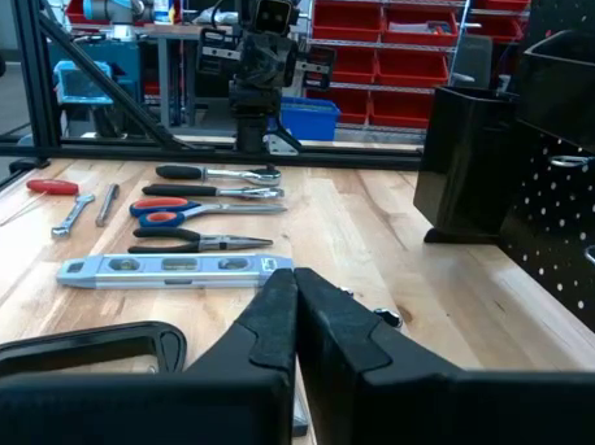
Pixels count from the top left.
If a plan requires the scissors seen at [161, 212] to be right of the gripper in the camera view, is that requirement met?
1. yes
2. no
-> 2
If this photo were flipped vertically, would the scissors appear on the left or right side of the gripper?
1. right
2. left
-> 2
If a rail moved the gripper sideways until it reached the silver level, would it carry the gripper right or left in the camera image?
1. right
2. left
-> 2
Is a small leftward camera yaw a good way to centre the silver level?
1. yes
2. no
-> 1
